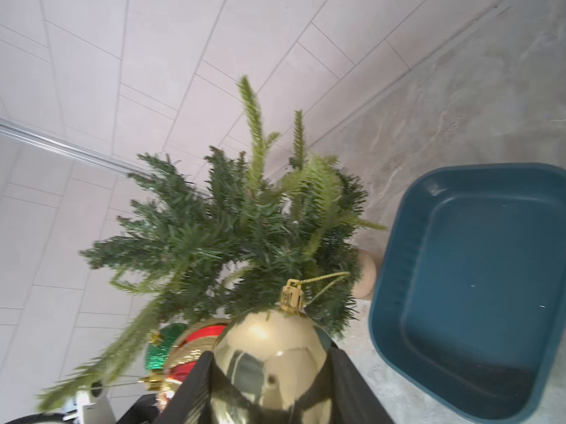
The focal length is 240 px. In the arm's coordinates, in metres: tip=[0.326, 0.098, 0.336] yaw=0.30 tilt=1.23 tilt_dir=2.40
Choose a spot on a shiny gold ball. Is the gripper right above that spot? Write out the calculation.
Shiny gold ball: at (270, 363)
Spot straight below the gripper: (517, 361)
Error right in the picture ≈ 0.018 m, after correcting for the viewing angle (in raw pixels, the point is left of the landing spot)
Error up in the picture ≈ 0.000 m
Picture right, in the arm's axes = (cos(yaw), sin(yaw)) = (cos(0.30), sin(0.30)) = (0.955, 0.296)
Picture up, in the arm's axes = (-sin(yaw), cos(yaw)) = (-0.296, 0.955)
Move = error right × picture right + error up × picture up = 0.018 × (0.955, 0.296) + 0.000 × (-0.296, 0.955) = (0.017, 0.005) m
New position = tip + move = (0.326, 0.098) + (0.017, 0.005) = (0.343, 0.103) m
Length of the move = √(0.017² + 0.005²) = 0.018 m
Lined up (within 0.02 m)? 0.018 < 0.02, so yes
